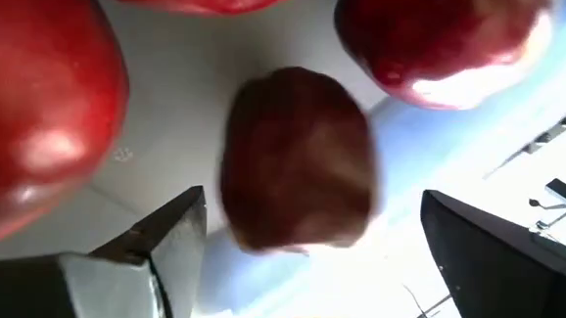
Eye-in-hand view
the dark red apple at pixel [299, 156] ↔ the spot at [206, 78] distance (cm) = 6.3
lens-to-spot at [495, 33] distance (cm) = 9.5
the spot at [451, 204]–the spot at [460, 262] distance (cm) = 1.5
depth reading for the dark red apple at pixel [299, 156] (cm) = 11.1
